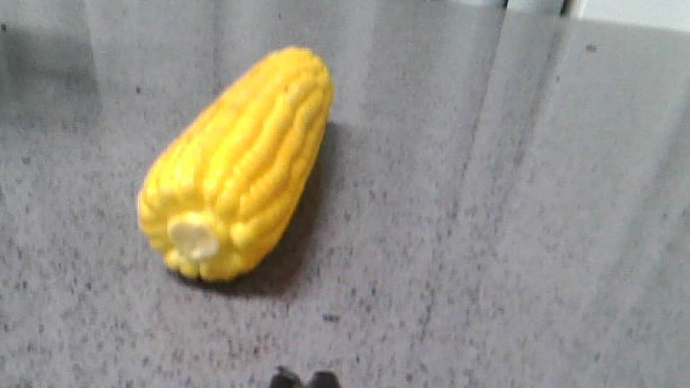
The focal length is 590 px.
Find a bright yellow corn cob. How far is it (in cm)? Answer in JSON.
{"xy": [220, 194], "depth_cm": 19.3}
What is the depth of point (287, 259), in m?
0.23
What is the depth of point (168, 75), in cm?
38.4
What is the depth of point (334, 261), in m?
0.23
